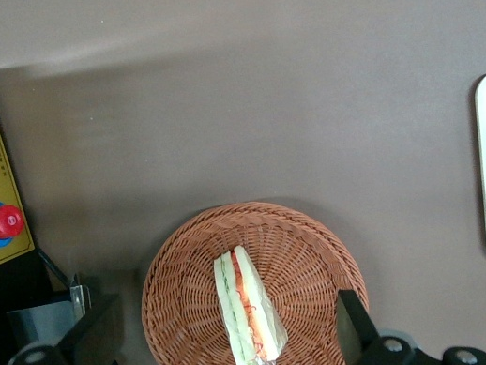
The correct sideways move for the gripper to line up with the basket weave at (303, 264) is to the right.
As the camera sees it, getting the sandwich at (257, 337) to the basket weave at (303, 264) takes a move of 57 millimeters right, 60 millimeters up and 91 millimeters forward.
